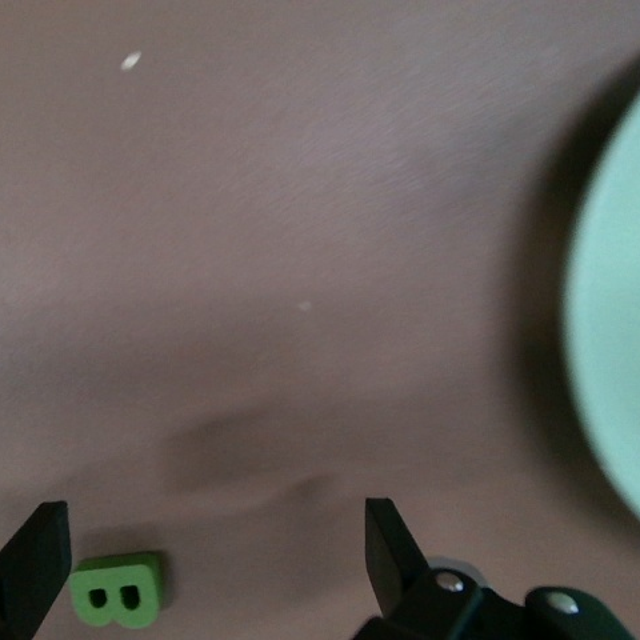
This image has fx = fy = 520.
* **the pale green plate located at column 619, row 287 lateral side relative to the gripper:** right
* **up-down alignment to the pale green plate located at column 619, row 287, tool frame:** up 70 millimeters
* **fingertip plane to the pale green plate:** 8 millimeters
